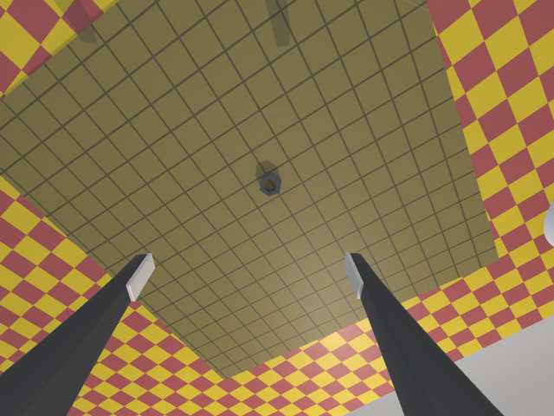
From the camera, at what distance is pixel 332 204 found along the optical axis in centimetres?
21.9

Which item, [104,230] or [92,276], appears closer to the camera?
[104,230]

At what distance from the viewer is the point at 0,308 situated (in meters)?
0.257

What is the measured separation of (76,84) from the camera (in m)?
0.177

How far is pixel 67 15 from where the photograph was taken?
16.3 cm

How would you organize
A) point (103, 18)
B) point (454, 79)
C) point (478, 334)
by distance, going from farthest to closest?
point (478, 334) > point (454, 79) > point (103, 18)

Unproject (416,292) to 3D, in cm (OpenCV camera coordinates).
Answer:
(14.3, 8.7, 26.2)

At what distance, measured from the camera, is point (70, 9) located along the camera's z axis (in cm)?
16.2

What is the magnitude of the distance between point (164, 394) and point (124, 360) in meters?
0.074

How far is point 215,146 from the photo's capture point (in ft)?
0.646

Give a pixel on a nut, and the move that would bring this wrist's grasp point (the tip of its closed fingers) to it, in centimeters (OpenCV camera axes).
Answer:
(272, 190), offset (1.0, -4.2, 7.2)

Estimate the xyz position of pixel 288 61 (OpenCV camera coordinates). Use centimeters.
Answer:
(0.8, -10.1, 17.5)

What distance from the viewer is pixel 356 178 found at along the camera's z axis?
21.1 centimetres

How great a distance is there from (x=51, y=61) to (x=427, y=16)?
251 mm

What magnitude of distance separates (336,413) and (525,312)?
26.1cm

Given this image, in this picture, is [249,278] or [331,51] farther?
[249,278]

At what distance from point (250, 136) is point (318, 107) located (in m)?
0.054

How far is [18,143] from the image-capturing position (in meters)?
0.192
